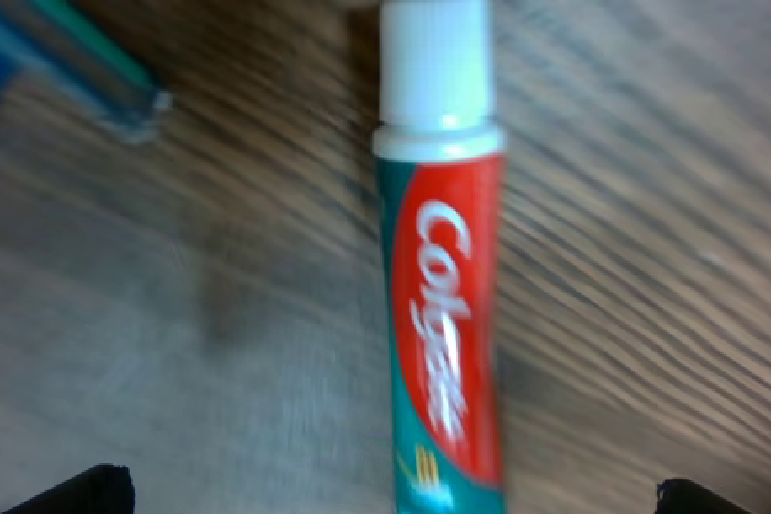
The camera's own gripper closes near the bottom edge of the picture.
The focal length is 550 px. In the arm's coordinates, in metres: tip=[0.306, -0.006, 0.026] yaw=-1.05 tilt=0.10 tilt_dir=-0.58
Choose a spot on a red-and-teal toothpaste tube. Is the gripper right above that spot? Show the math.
Red-and-teal toothpaste tube: at (440, 140)
Going straight down, the gripper lands at: (374, 395)
Gap right in the picture ≈ 0.009 m
Gap up in the picture ≈ 0.058 m
Picture right, in the arm's axes = (cos(yaw), sin(yaw)) = (cos(-1.05), sin(-1.05)) = (0.498, -0.867)
Picture up, in the arm's axes = (-sin(yaw), cos(yaw)) = (0.867, 0.498)
Move = gap right · picture right + gap up · picture up = 0.009 · (0.498, -0.867) + 0.058 · (0.867, 0.498) = (0.055, 0.021) m
Goal = tip + move = (0.306, -0.006) + (0.055, 0.021) = (0.361, 0.015) m
Length of the move = √(0.055² + 0.021²) = 0.059 m
Lined up (within 0.02 m)? 0.059 ≥ 0.02, so no
